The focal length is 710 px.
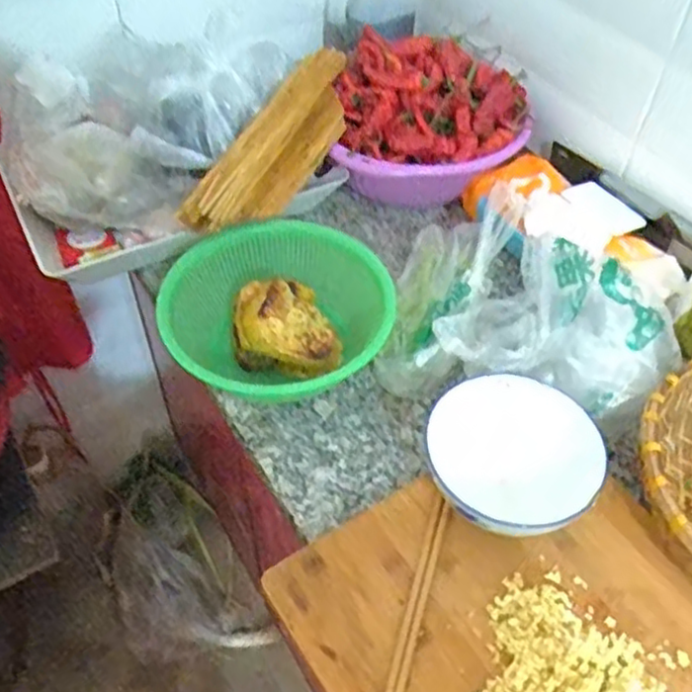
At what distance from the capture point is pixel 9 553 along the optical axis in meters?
0.835

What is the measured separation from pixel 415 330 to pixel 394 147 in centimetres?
24.4

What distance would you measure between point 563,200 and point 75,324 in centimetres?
68.7

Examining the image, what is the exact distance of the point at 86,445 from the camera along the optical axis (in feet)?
4.509

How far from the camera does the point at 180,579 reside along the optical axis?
1.238 meters

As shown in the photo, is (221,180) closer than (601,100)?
Yes

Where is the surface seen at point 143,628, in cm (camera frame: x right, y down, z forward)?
(-34.2, 47.7, 120.0)

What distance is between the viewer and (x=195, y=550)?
1309 mm

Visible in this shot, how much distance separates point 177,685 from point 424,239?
2.812 feet

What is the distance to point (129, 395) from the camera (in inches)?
52.78

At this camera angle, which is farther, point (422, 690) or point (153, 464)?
point (153, 464)

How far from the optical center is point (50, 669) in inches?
45.07

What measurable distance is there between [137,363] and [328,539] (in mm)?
789

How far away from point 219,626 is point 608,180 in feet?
3.097

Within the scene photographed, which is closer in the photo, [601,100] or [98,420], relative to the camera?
[601,100]

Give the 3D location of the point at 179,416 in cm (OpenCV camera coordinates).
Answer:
(-32.6, 13.8, 139.1)

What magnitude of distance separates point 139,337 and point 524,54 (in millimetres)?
767

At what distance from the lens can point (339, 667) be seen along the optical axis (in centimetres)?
54.3

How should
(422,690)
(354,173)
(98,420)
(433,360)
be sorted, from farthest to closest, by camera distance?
(98,420), (354,173), (433,360), (422,690)

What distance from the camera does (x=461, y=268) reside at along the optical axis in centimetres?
76.2

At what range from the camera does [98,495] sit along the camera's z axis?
1.216m

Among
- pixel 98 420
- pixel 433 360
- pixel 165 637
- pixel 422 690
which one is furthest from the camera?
pixel 98 420

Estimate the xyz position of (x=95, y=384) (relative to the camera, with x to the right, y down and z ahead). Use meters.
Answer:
(-0.460, 0.070, 1.302)
